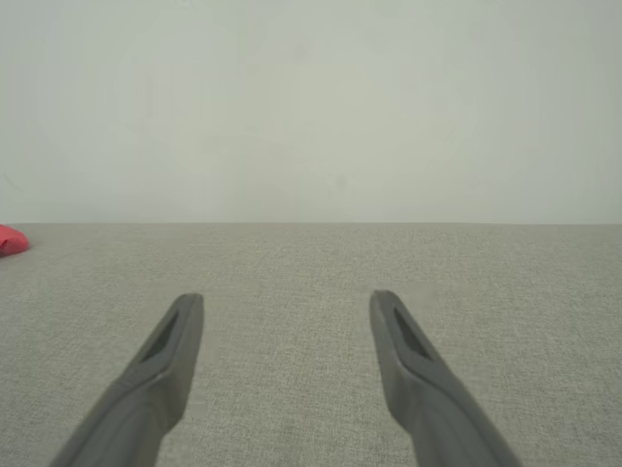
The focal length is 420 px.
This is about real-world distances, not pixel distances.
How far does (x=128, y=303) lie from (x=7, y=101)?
55.6 centimetres

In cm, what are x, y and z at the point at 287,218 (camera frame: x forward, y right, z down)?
(63.8, -3.5, -2.2)

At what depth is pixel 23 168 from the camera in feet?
2.325

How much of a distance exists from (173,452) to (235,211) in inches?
19.07

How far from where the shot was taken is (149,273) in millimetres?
360

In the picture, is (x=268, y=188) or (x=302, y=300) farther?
(x=268, y=188)

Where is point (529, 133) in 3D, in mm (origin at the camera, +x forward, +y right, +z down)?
(530, 268, -120)

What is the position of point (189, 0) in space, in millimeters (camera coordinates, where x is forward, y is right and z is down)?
(560, -153, -292)

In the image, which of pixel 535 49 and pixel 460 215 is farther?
pixel 460 215

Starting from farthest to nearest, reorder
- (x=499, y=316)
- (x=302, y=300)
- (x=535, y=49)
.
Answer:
(x=535, y=49), (x=302, y=300), (x=499, y=316)

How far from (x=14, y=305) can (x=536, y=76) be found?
588mm

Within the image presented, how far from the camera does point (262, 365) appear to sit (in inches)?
9.53

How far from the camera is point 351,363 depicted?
0.237 meters

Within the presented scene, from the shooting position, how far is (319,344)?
255 mm

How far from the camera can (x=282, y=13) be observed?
0.543 metres

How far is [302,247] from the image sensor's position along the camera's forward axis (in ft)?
1.285

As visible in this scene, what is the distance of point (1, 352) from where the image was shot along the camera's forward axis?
27.4cm

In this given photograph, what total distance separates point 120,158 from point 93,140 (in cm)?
5.0

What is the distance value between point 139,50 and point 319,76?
253 millimetres

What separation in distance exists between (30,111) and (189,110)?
277 mm

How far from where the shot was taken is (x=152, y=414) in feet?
0.245

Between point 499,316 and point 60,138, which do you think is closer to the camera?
point 499,316

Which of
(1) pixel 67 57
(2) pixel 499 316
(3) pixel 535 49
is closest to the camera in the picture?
(2) pixel 499 316
